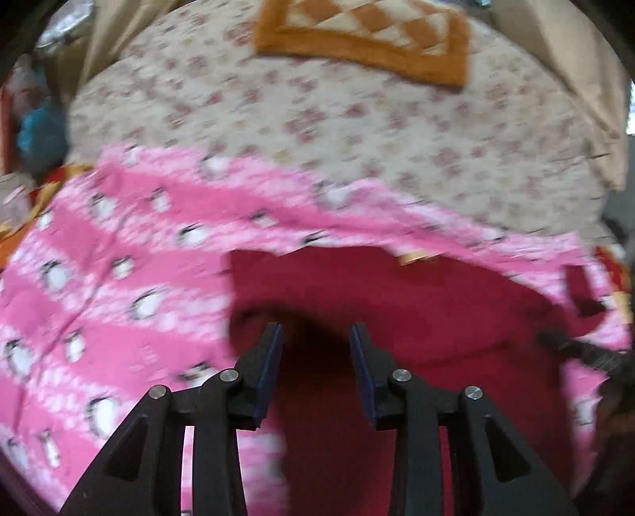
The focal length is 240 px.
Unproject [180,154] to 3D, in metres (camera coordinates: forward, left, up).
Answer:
(0.338, 0.235, 0.191)

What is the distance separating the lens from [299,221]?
0.366 m

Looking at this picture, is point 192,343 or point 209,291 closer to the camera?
point 192,343

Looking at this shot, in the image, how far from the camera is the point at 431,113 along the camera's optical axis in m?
0.353

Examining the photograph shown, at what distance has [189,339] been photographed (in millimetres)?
209

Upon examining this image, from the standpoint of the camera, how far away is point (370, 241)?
0.360m

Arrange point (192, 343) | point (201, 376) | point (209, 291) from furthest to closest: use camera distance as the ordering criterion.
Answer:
point (209, 291) → point (192, 343) → point (201, 376)

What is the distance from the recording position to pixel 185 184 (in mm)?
348

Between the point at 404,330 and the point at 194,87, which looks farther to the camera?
the point at 194,87

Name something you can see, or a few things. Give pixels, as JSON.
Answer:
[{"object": "pink blanket", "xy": [99, 278]}]

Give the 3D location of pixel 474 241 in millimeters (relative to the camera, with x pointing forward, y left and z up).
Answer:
(368, -277, 44)

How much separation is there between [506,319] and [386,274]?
18.5 centimetres

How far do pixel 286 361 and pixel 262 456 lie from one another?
0.083 metres

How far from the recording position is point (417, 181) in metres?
0.362

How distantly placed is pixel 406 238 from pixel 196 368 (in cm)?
33.6

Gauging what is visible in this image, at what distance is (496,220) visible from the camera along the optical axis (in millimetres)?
369

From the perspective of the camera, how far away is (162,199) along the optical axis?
0.350 m

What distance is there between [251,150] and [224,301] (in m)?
0.255
